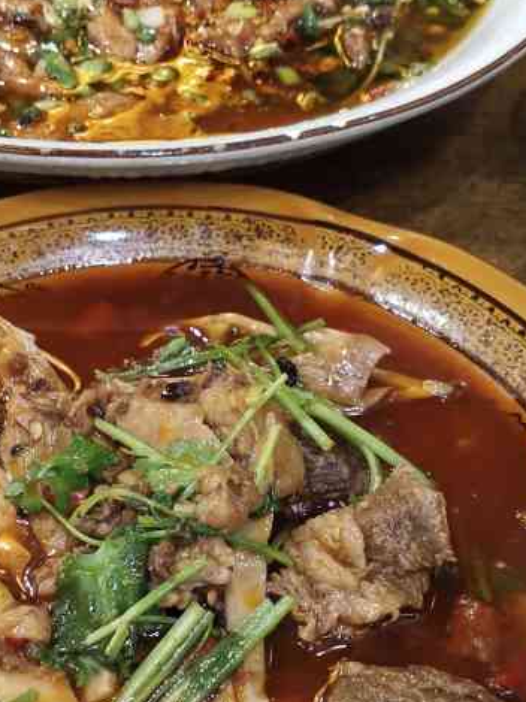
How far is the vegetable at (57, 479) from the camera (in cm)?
31.8
